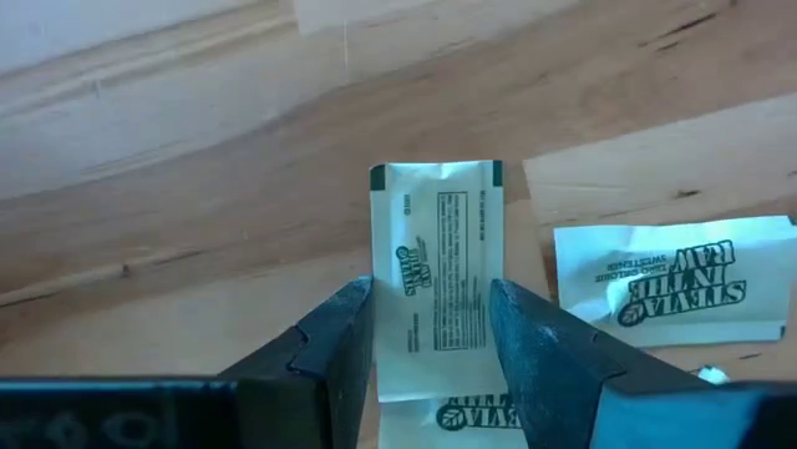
Question: If a text caption were centered exactly between the pale sweetener packet at x=681, y=284 and the white packet at x=436, y=200, on which side of the caption would the white packet at x=436, y=200 be: left or right?
Answer: left

Question: Nudge the pale sweetener packet at x=681, y=284 a little rightward in the picture: are the white packet at x=436, y=200 and the pale sweetener packet at x=681, y=284 then closer together or further apart?
Answer: further apart

